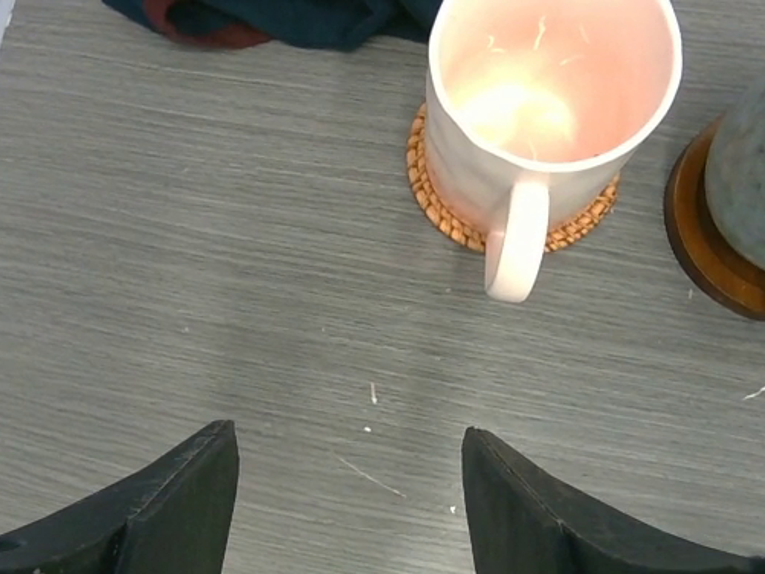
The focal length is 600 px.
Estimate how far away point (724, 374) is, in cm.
28.3
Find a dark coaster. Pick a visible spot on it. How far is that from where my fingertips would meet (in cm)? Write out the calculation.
Where the fingertips would meet: pixel (347, 436), depth ≈ 14.9 cm
Dark coaster: pixel (700, 245), depth ≈ 27.9 cm
Ahead = object depth - fingertip depth = 27.9 - 14.9 = 13.0 cm
Right of the fingertips ≈ 16.4 cm
Down from the fingertips ≈ -7.5 cm
Distance = sqrt(ahead^2 + right^2 + down^2) = sqrt(13.0^2 + 16.4^2 + (-7.5)^2) = 22.2 cm
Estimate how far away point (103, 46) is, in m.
0.33
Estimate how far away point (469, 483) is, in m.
0.14
